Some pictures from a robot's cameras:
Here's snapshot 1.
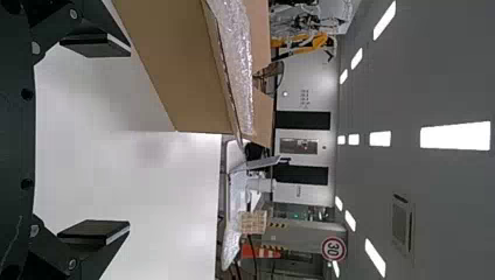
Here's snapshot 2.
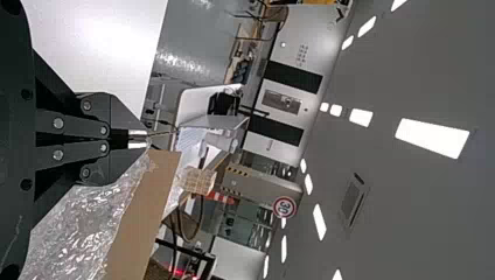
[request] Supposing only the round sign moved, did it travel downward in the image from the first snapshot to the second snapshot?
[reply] no
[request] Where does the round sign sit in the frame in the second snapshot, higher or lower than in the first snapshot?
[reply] higher
